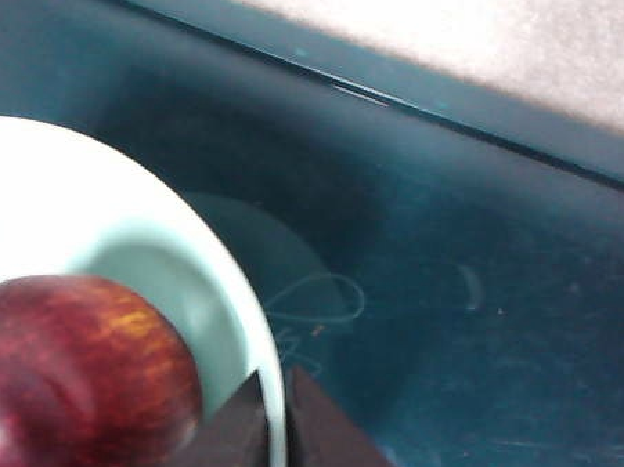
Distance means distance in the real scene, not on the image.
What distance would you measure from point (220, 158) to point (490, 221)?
0.071 meters

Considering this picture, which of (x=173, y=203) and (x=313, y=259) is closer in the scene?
(x=173, y=203)

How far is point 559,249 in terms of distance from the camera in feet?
0.502

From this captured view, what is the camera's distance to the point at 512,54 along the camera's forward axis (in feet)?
0.526

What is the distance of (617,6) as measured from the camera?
158 mm

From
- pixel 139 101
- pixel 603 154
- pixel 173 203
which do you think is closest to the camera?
pixel 173 203

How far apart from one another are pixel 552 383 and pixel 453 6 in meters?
0.097

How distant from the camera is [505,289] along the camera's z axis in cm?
15.4

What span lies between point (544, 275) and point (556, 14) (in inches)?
2.56

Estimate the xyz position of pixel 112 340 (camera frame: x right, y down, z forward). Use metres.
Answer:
(-0.038, 0.021, 0.118)

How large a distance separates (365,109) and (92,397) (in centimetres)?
9.6

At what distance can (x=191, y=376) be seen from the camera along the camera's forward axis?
0.448 feet

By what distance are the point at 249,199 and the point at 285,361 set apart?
0.142ft

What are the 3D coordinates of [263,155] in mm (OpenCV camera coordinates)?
(-13, -21, 165)

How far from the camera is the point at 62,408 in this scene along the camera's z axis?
10.8 cm

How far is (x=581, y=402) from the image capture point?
0.150 metres

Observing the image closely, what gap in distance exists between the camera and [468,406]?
0.153 meters

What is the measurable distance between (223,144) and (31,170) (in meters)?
0.053

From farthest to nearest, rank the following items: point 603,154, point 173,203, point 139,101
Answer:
1. point 139,101
2. point 603,154
3. point 173,203

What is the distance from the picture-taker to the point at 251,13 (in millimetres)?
166

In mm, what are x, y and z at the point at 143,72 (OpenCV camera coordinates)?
(-47, -45, 171)

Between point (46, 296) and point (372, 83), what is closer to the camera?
point (46, 296)

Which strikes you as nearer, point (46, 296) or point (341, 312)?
point (46, 296)
